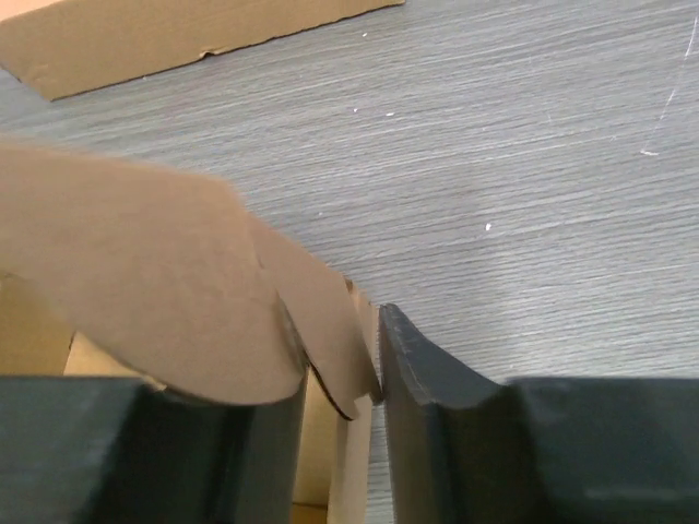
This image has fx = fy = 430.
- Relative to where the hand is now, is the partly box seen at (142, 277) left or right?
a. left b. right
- a
